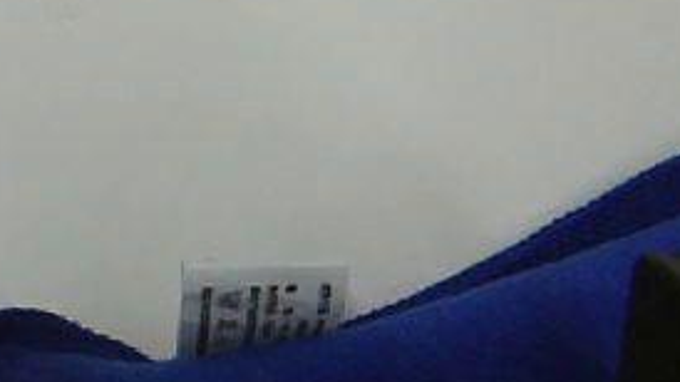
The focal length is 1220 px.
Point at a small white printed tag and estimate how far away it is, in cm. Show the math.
Location: (261, 308)
Edge pixels: (181, 313), (345, 309)
Apparent size = sqrt((345 - 181)**2 + (313 - 309)**2) = 164 px
Physical size ~ 2.9 cm
Depth = focal length * physical size / apparent size = 1220 * 2.9 / 164 = 21.6 cm
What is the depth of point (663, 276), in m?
0.111
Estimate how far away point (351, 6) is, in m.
0.267
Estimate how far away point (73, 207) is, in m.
0.238
